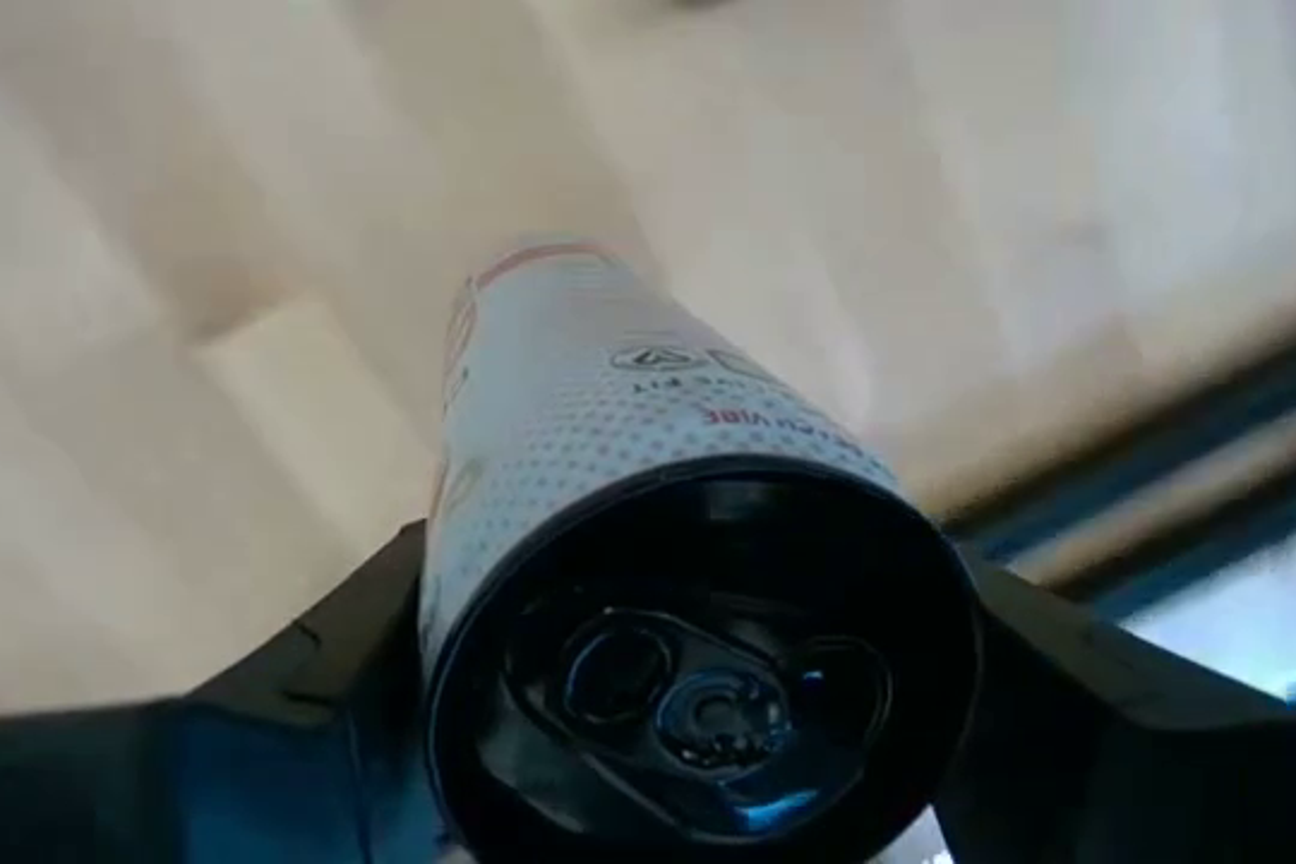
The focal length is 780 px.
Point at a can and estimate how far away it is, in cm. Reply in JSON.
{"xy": [699, 634], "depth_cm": 7.2}
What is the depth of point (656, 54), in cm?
22.7
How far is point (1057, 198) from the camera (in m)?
0.253
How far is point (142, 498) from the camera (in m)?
0.257
